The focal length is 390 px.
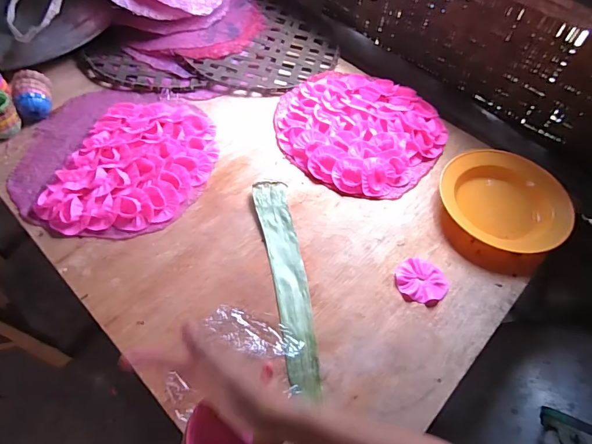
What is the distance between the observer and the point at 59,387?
1329mm

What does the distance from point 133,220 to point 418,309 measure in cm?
46.1

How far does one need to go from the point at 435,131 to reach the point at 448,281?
0.324m

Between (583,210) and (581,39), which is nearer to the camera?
(581,39)

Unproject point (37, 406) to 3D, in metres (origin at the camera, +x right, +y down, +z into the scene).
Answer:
(-0.866, 0.619, 1.314)

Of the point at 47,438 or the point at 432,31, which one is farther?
the point at 47,438

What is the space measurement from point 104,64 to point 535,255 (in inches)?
35.71

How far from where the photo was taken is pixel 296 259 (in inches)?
24.51

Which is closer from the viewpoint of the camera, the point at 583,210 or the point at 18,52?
the point at 18,52

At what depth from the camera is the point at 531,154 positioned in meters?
0.852

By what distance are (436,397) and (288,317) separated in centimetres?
22.0

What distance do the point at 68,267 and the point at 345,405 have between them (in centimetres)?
44.0

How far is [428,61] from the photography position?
95.8cm

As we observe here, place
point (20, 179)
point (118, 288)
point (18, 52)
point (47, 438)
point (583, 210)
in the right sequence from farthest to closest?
point (47, 438), point (583, 210), point (18, 52), point (20, 179), point (118, 288)

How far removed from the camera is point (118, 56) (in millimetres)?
857

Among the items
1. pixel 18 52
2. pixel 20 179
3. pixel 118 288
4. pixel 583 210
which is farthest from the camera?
pixel 583 210

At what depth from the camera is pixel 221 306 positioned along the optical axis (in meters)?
0.564

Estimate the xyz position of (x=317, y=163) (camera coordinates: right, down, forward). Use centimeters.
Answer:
(4.0, -10.9, 72.1)

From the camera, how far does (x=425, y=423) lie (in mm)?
491

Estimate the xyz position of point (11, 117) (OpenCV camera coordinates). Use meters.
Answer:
(-0.498, -0.183, 0.685)

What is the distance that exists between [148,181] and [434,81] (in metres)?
0.728

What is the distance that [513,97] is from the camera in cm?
84.3

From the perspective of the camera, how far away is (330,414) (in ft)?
1.628
